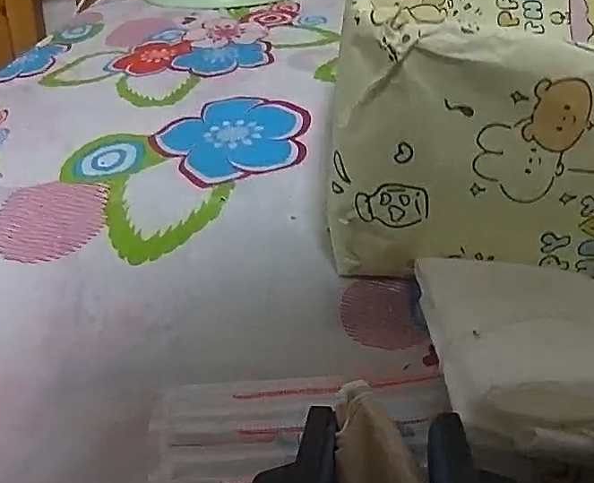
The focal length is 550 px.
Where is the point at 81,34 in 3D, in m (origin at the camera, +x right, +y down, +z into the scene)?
(-0.194, -0.182, 0.437)

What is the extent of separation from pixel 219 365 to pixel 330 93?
0.690 feet

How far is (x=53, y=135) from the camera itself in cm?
29.4

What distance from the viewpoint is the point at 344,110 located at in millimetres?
162

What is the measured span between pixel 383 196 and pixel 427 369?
0.058m

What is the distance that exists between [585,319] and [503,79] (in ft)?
0.237

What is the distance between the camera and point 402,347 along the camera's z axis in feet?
0.589

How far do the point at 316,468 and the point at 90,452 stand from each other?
8.8cm

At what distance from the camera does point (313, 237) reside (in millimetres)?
224

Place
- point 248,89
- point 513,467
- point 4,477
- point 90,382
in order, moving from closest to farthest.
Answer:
point 513,467 < point 4,477 < point 90,382 < point 248,89

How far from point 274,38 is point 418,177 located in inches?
11.49

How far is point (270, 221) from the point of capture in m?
0.232

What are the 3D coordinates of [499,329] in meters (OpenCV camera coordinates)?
(0.054, 0.023, 0.138)

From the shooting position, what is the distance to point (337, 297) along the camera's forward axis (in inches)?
7.81

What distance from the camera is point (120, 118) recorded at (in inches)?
12.10

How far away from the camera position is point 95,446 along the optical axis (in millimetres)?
150

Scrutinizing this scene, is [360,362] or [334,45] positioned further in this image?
[334,45]

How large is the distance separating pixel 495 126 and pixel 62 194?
0.646 ft

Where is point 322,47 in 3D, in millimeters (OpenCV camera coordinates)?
(16, -146, 398)

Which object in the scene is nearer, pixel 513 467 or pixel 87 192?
pixel 513 467

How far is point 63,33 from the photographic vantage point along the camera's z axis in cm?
44.4

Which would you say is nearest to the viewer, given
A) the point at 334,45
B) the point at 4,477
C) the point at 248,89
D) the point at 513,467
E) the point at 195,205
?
the point at 513,467

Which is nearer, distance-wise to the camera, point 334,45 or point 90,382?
point 90,382
